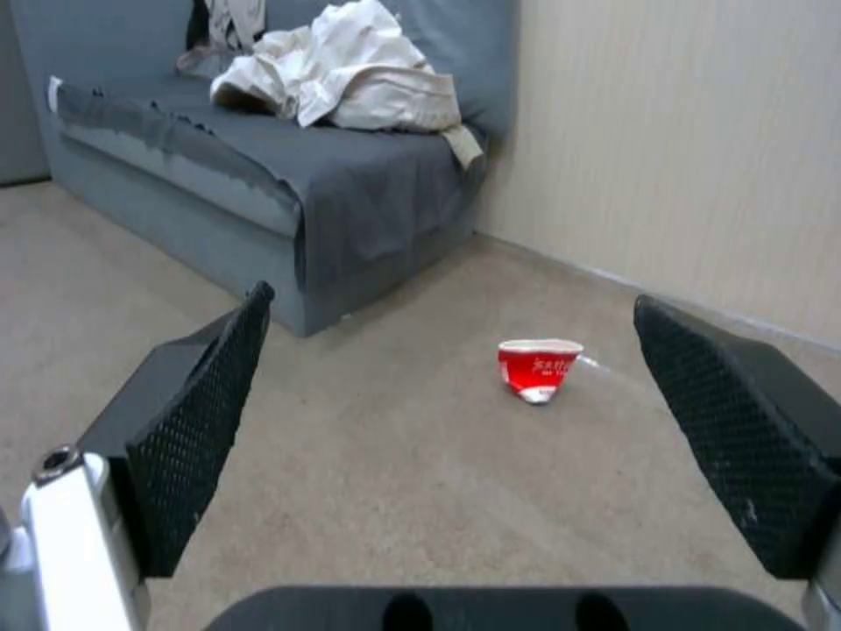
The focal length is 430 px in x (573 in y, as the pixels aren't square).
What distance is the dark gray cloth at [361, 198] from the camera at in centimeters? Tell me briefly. Roughly 86.8 cm.
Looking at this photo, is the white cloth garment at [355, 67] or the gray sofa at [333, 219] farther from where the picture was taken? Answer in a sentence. The white cloth garment sits farther back.
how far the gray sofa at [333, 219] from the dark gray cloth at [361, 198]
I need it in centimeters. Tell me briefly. Just about 8.2 cm.
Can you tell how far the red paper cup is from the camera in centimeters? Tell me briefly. About 78.5 cm.
